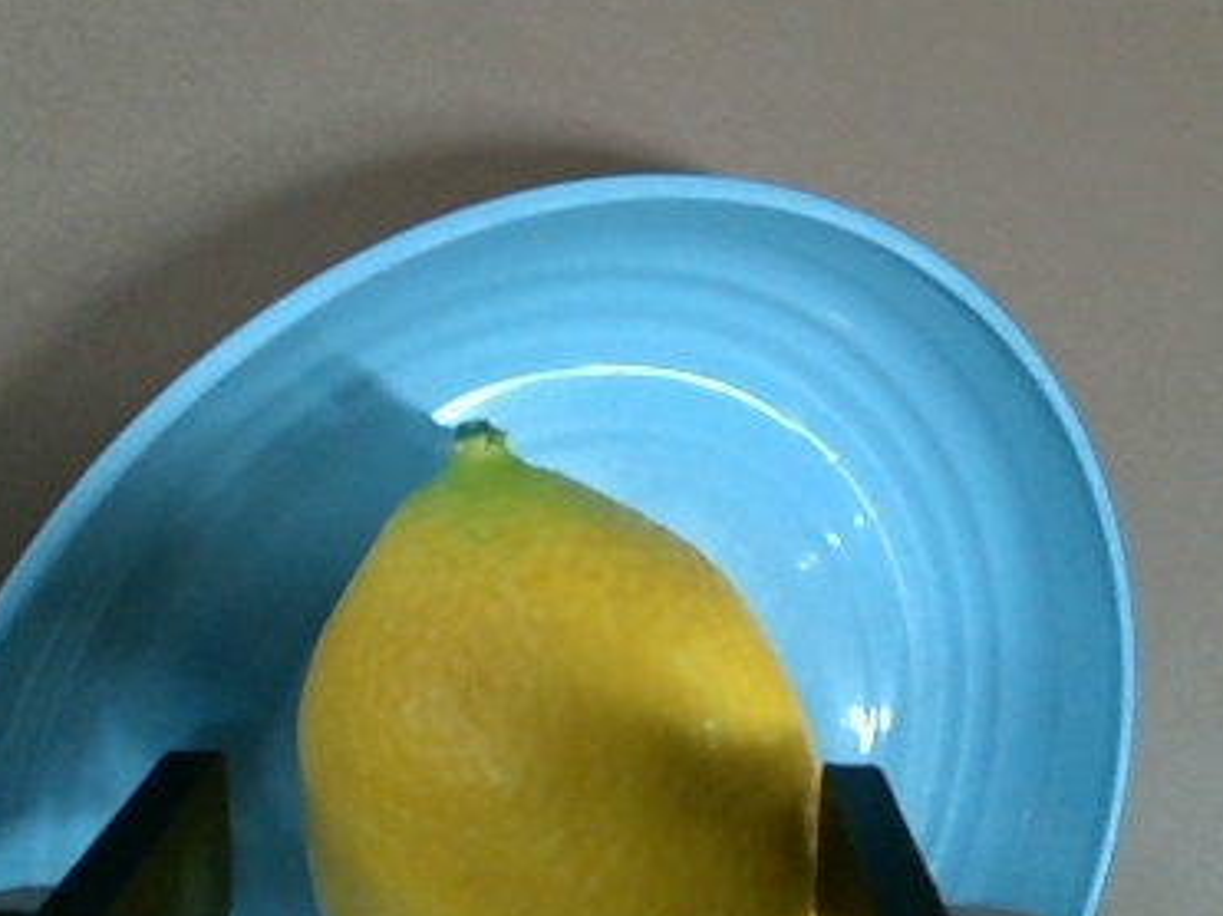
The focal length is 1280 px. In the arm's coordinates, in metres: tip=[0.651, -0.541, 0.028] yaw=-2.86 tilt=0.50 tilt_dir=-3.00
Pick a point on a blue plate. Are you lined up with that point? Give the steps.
Blue plate: at (740, 357)
Spot straight below the gripper: (520, 846)
Offset right in the image ≈ 0.050 m
Offset up in the image ≈ 0.056 m
Image right, in the arm's axes = (cos(yaw), sin(yaw)) = (cos(-2.86), sin(-2.86)) = (-0.961, -0.278)
Image up, in the arm's axes = (-sin(yaw), cos(yaw)) = (0.278, -0.961)
Move = offset right × image right + offset up × image up = 0.050 × (-0.961, -0.278) + 0.056 × (0.278, -0.961) = (-0.032, -0.068) m
Target = tip + move = (0.651, -0.541) + (-0.032, -0.068) = (0.619, -0.609) m
Length of the move = √((-0.032)² + (-0.068)²) = 0.075 m
Lined up (within 0.02 m)? 0.075 ≥ 0.02, so no
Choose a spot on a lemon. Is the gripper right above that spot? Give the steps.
Lemon: at (558, 762)
Spot straight below the gripper: (520, 846)
Offset right in the image ≈ -0.004 m
Offset up in the image ≈ 0.021 m
Image right, in the arm's axes = (cos(yaw), sin(yaw)) = (cos(-2.86), sin(-2.86)) = (-0.961, -0.278)
Image up, in the arm's axes = (-sin(yaw), cos(yaw)) = (0.278, -0.961)
Move = offset right × image right + offset up × image up = -0.004 × (-0.961, -0.278) + 0.021 × (0.278, -0.961) = (0.010, -0.019) m
Target = tip + move = (0.651, -0.541) + (0.010, -0.019) = (0.661, -0.560) m
Length of the move = √(0.010² + (-0.019)²) = 0.021 m
Lined up (within 0.02 m)? 0.021 ≥ 0.02, so no
